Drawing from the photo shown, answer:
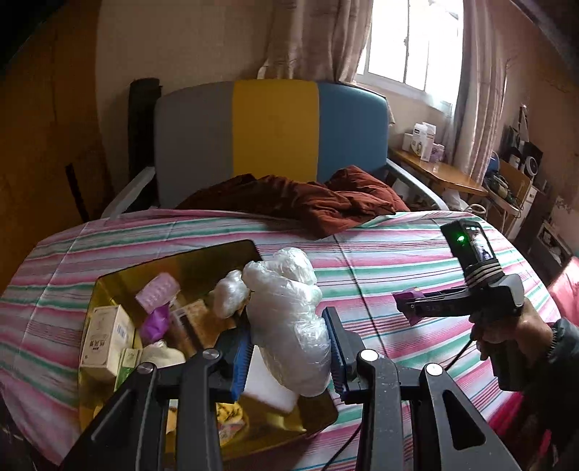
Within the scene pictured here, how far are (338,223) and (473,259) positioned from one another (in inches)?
11.45

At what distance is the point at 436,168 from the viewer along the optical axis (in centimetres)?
103.2

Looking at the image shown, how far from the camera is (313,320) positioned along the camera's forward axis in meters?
0.102

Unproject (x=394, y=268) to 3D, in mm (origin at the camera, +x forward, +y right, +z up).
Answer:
(394, 204, -28)

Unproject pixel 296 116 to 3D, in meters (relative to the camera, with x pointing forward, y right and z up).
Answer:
(0.834, 0.036, 0.598)

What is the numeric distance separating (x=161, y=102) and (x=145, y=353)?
3.433ft

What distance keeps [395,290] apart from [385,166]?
0.886 meters

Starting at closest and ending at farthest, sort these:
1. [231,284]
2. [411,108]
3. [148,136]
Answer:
[231,284]
[148,136]
[411,108]

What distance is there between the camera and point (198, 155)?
85.5 cm

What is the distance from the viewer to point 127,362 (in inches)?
7.43

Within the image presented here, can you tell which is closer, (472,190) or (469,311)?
(469,311)

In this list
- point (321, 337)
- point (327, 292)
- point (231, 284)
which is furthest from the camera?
point (327, 292)

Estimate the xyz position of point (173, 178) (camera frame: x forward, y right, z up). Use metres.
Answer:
(0.885, -0.528, 0.349)

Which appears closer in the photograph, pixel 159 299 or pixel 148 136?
pixel 159 299

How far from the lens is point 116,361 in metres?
0.182

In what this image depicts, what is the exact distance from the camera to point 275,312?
0.104 metres

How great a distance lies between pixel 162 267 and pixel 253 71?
1.118m

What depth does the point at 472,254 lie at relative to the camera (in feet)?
0.562

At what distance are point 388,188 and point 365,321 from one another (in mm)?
610

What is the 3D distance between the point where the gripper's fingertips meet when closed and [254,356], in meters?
0.121

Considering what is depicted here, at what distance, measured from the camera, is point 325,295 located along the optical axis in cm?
33.2

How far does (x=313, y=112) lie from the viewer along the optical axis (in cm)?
83.6

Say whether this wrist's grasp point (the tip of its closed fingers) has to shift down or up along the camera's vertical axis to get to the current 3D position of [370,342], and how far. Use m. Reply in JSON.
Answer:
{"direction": "down", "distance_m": 0.085}

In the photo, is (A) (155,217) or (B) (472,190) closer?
(A) (155,217)

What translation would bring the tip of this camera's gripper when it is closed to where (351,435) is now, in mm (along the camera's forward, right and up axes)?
(44, 69, -162)

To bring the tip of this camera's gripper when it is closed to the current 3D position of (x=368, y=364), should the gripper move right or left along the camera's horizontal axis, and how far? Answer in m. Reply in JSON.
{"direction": "right", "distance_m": 0.029}

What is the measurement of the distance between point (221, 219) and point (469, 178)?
1580 mm
